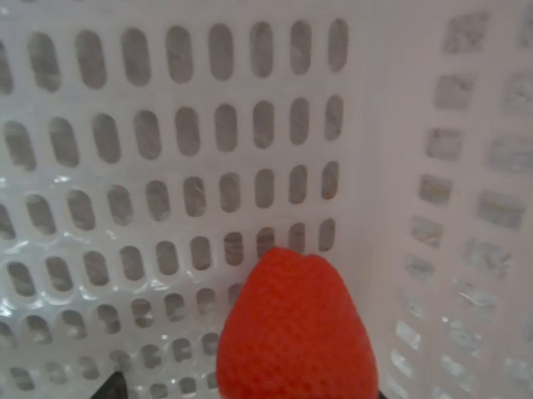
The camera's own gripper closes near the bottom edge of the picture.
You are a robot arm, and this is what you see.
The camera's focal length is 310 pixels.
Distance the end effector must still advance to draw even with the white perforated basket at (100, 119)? 1.5 cm
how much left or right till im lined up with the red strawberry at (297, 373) right 1.2 cm
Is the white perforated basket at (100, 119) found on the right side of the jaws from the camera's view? no
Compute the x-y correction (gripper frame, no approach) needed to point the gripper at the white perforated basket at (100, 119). left 3.5 cm, then up 7.4 cm
